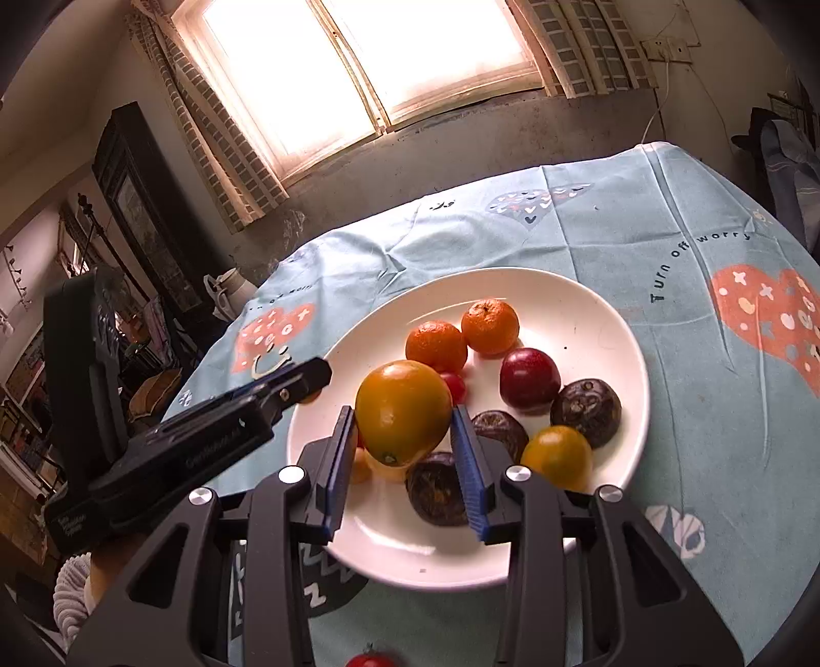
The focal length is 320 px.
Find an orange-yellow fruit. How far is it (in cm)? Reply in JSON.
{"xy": [403, 410], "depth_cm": 10.7}
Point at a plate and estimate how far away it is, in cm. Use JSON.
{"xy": [589, 308], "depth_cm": 20.2}
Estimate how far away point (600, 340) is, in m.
0.187
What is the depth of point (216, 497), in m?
0.062
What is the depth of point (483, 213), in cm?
40.7
